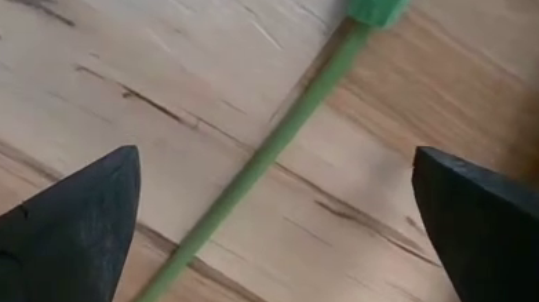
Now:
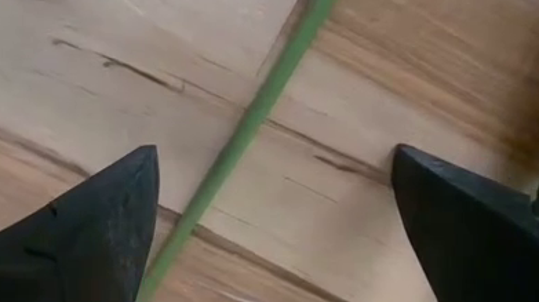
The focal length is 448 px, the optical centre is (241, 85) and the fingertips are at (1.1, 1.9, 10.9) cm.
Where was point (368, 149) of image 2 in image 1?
[366, 199]
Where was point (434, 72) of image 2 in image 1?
[432, 134]
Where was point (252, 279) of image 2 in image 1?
out of view
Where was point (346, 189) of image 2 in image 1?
[341, 234]
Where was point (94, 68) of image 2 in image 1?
[113, 97]
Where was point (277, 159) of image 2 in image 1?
[279, 200]
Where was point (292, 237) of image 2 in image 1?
[285, 275]
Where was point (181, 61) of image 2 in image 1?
[200, 100]
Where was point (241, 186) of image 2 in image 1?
[242, 223]
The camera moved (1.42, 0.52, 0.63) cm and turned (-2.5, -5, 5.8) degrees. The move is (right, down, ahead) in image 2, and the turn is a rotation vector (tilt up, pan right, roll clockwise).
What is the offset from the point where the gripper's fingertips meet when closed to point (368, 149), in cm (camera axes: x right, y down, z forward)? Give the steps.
Same point in image 1: (366, 199)
Lens distortion: small
Without the rotation = (366, 199) rotated by (2.5, 5, -5.8) degrees = (418, 166)
Disparity in x = 418 - 368 = 50 px
Pixels from centre = 418 - 241 = 177 px
Depth = (focal length * move right - pixels from centre * move ahead) / disparity = (448 * 1.42 - 177 * 0.63) / 50 = (636.16 - 111.51) / 50 = 524.65 / 50 = 10.5 cm
Right of the camera = (x - centre x) * depth / focal length = (368 - 241) * 10.5 / 448 = 3.0 cm
Down from the camera = (y - centre y) * depth / focal length = (149 - 85) * 10.5 / 448 = 1.5 cm
Offset = (right, down, depth) - fingertips = (3.0, 1.5, 10.5) - (1.1, 1.9, 10.9) = (1.9, -0.4, -0.4) cm
Between the fingers? yes
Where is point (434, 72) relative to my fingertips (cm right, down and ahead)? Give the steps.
Same point in image 1: (432, 134)
Lens distortion: small
Without the rotation = (432, 134) rotated by (2.5, 5, -5.8) degrees = (483, 94)
Disparity in x = 483 - 434 = 49 px
Pixels from centre = 483 - 241 = 242 px
Depth = (focal length * move right - pixels from centre * move ahead) / disparity = (448 * 1.42 - 242 * 0.63) / 49 = (636.16 - 152.46) / 49 = 483.7 / 49 = 9.9 cm
Right of the camera = (x - centre x) * depth / focal length = (434 - 241) * 9.9 / 448 = 4.3 cm
Down from the camera = (y - centre y) * depth / focal length = (72 - 85) * 9.9 / 448 = -0.3 cm
Offset = (right, down, depth) - fingertips = (4.3, -0.3, 9.9) - (1.1, 1.9, 10.9) = (3.2, -2.2, -1.0) cm
Between the fingers? no
